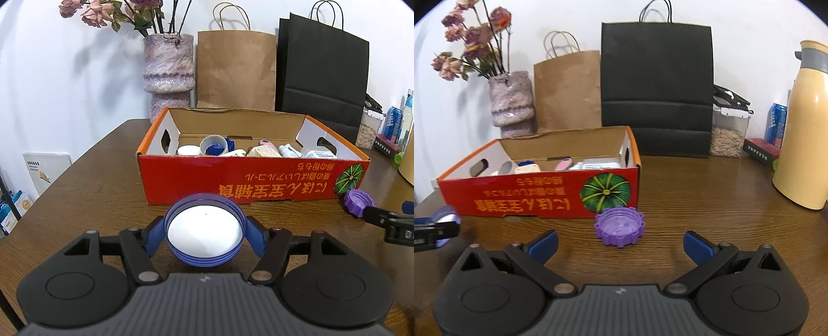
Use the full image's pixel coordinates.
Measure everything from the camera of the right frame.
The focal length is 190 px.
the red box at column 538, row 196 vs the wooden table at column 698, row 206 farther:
the wooden table
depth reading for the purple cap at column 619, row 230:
19.9 centimeters
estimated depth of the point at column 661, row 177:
34.9 centimeters
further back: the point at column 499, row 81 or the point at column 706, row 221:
the point at column 499, row 81
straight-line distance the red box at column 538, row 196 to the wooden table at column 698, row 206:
22.1 centimeters
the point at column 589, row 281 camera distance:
16.4 centimeters
